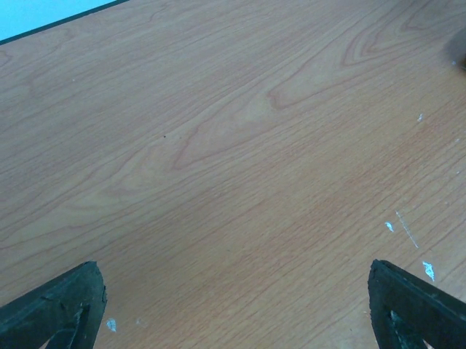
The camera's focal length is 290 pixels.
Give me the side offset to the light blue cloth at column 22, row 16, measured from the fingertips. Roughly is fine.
From here, 224 millimeters left.
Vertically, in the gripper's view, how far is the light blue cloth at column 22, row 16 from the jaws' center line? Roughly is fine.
It's 99 millimeters up.
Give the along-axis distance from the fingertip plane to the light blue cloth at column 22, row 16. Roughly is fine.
About 266 millimeters, forward only.
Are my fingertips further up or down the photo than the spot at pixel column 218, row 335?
The fingertips are further up in the photo.
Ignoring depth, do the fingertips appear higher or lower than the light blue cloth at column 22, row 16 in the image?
The fingertips are lower in the image.
